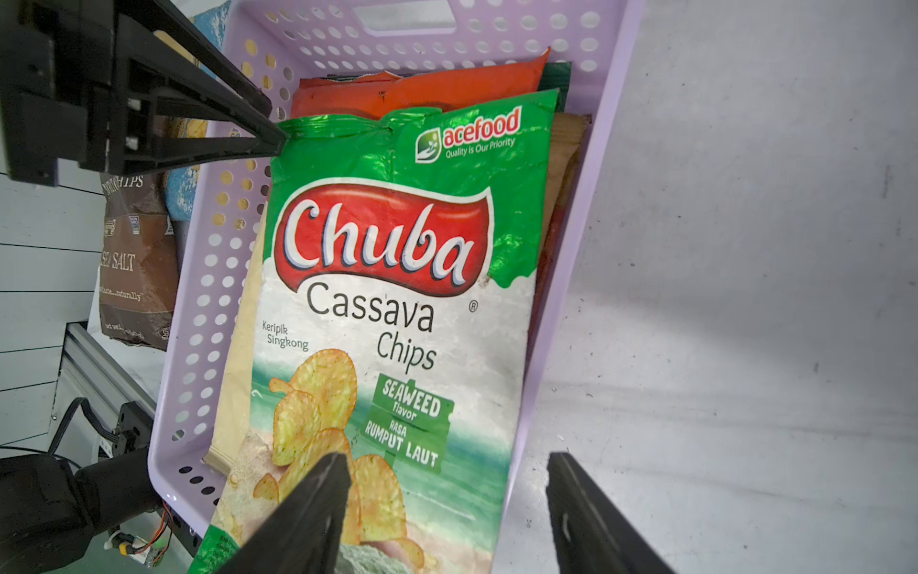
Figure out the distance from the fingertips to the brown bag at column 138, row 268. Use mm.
Right now, the brown bag at column 138, row 268 is 423 millimetres from the gripper tips.
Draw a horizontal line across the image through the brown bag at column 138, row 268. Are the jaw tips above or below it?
The jaw tips appear below the brown bag at column 138, row 268 in the image.
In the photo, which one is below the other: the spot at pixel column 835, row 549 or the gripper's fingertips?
The spot at pixel column 835, row 549 appears below the gripper's fingertips in the photo.
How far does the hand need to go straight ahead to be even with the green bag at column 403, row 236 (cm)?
To be level with the green bag at column 403, row 236, the gripper must still advance 10.5 centimetres.
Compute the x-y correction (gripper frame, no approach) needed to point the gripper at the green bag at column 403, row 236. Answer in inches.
The in-plane displacement from the gripper axis to the green bag at column 403, row 236 amounts to 1.0 inches to the left and 1.3 inches up.
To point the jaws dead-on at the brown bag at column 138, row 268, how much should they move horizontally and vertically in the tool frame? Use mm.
The alignment correction needed for the brown bag at column 138, row 268 in the end effector's frame is 336 millimetres to the left and 50 millimetres down.
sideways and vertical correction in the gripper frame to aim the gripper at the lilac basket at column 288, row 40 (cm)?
The alignment correction needed for the lilac basket at column 288, row 40 in the gripper's own frame is 12.1 centimetres to the left and 13.5 centimetres up.
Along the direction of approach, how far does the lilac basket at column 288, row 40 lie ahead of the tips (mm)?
For the fingertips to be even with the lilac basket at column 288, row 40, the arm must advance 229 millimetres.
